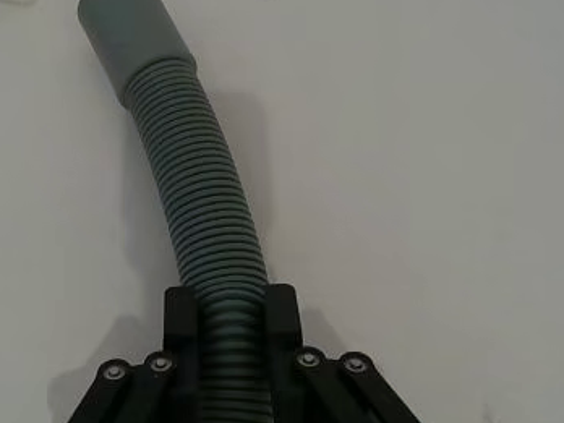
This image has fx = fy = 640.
- Let me know the depth of the hollow cuff near (x=123, y=23).
1: 5.3 centimetres 2: 18.7 centimetres 3: 8.1 centimetres 4: 12.3 centimetres
- 2
- Tell me how far into the scene point (x=487, y=109) sits, measured from the camera.
1: 21.7 centimetres 2: 12.0 centimetres 3: 39.2 centimetres
- 1
- Point (x=428, y=73) or point (x=464, y=331): which one is farther away from the camera?
1: point (x=464, y=331) 2: point (x=428, y=73)
- 2
- Is point (x=258, y=195) more than 40 centimetres from where the picture was taken?
1: No 2: Yes
- 1
- Can you tell me whether point (x=545, y=81) or point (x=128, y=287) is closer to the camera?
1: point (x=128, y=287) 2: point (x=545, y=81)
- 1
- Need depth of point (x=334, y=247) from the camera.
1: 38.1 centimetres 2: 19.3 centimetres
- 2
